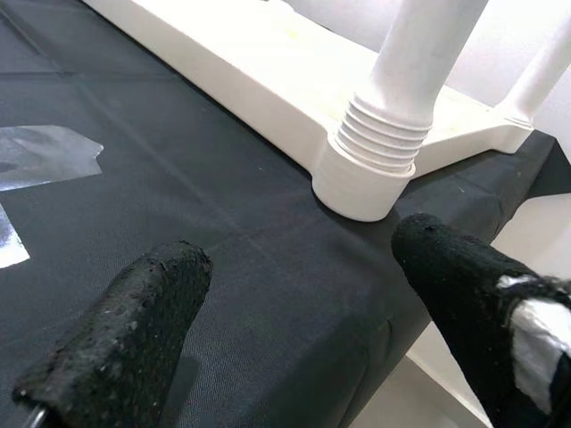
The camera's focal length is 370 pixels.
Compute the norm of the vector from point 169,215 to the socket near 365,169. about 4.2 inches
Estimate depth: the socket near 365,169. about 7.7 inches
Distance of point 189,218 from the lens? about 7.1 inches
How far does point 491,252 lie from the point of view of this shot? about 3.0 inches
